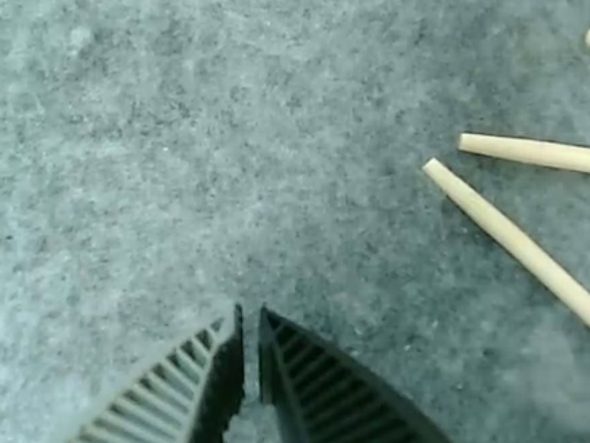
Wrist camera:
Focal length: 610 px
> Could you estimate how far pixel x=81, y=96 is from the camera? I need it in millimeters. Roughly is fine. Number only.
131
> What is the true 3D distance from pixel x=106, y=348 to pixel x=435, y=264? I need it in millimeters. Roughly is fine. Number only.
71
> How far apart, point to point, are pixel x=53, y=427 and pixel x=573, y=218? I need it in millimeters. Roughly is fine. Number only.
118
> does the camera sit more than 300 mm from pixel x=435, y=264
no
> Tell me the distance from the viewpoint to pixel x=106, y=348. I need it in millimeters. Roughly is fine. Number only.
127
